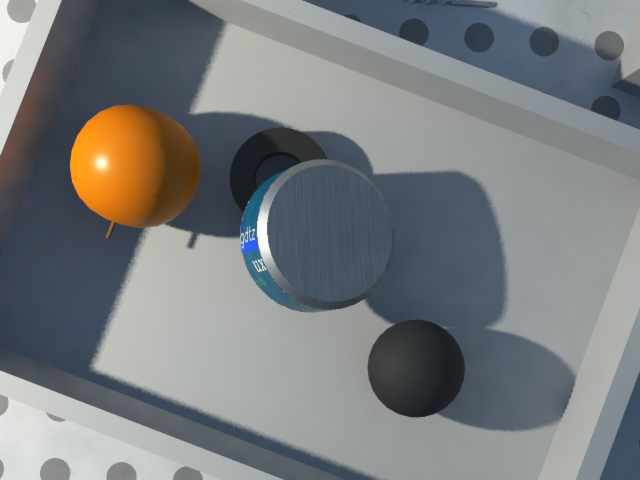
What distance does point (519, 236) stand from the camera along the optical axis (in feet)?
2.151

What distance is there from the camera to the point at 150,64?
657 mm

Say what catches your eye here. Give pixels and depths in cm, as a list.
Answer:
- ball (416, 368): 59.6 cm

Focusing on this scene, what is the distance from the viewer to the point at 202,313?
652 mm

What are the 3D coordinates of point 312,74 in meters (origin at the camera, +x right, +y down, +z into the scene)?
(-0.005, -0.102, 0.658)

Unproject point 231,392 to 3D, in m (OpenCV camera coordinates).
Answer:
(-0.054, 0.093, 0.651)

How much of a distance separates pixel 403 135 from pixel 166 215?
0.156 metres

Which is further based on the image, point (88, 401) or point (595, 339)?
point (595, 339)

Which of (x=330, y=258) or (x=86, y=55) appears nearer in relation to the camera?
(x=330, y=258)

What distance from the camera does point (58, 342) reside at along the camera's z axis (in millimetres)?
651

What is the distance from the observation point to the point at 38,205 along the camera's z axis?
654 millimetres

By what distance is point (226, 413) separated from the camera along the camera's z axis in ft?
2.134

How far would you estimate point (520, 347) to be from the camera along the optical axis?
0.653m

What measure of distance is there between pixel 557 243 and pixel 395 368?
137 mm

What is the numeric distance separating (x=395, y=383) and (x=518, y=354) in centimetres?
9.6

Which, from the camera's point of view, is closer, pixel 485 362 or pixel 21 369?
pixel 21 369

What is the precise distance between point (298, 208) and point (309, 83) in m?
0.106

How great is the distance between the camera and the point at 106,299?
0.652 m
